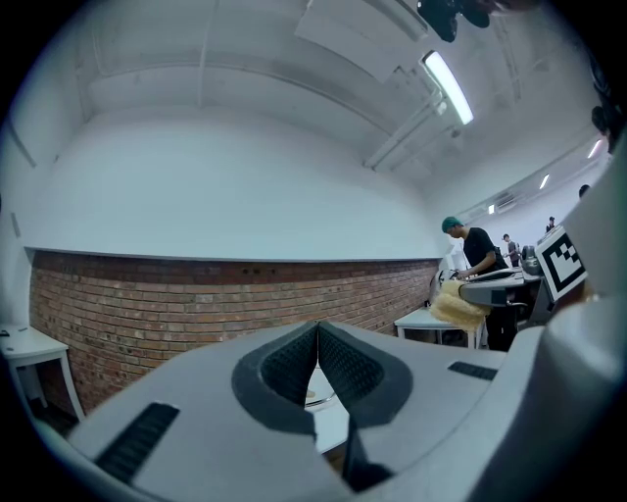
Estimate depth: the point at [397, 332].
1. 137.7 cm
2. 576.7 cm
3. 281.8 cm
1. 137.7 cm
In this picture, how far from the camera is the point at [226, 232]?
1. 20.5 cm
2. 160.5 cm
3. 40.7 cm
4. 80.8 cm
4. 80.8 cm
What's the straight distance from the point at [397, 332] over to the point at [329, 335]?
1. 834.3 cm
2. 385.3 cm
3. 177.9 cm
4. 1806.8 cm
3. 177.9 cm
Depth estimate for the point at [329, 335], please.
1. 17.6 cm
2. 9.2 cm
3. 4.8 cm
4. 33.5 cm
2. 9.2 cm
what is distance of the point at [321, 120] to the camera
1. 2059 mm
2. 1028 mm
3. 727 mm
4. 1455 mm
4. 1455 mm
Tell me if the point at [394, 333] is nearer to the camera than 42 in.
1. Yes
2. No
2. No
